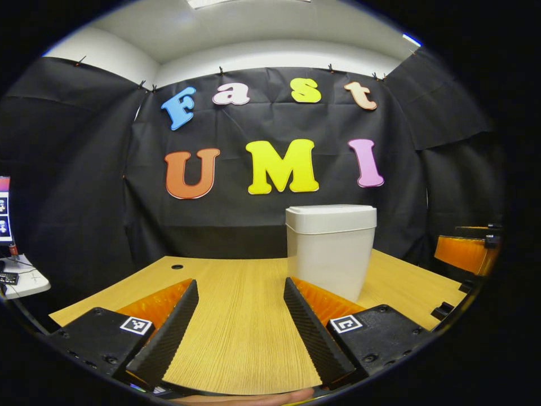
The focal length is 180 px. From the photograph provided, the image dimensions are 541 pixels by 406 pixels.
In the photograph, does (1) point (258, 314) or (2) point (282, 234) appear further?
(2) point (282, 234)

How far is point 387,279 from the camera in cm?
45.7

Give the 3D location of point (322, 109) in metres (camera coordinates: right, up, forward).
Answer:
(0.329, 0.622, 0.901)

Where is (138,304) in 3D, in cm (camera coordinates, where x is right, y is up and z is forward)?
(-8.2, -7.6, 7.5)

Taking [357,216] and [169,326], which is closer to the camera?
[169,326]

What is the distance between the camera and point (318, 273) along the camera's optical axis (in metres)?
0.320

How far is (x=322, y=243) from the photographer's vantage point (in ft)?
1.037

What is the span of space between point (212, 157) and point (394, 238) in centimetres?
104.7

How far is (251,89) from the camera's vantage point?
2.978 ft

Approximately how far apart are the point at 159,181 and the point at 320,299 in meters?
0.908

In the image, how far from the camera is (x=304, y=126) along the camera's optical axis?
2.918ft

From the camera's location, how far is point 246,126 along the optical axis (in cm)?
87.2

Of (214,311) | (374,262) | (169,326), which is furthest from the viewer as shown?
(374,262)

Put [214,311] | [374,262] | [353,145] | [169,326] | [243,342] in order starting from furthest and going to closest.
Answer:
[353,145] > [374,262] > [214,311] > [243,342] > [169,326]

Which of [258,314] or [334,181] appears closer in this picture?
[258,314]

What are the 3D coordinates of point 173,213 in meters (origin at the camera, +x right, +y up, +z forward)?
(-0.457, -0.055, 0.761)

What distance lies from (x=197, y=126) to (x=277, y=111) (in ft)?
1.489

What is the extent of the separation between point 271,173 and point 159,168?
57.7cm

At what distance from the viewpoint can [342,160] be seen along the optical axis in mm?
858

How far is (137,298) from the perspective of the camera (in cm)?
32.6

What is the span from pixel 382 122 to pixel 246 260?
114.9 centimetres

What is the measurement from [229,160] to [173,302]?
2.696 ft

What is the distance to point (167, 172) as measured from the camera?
2.574ft
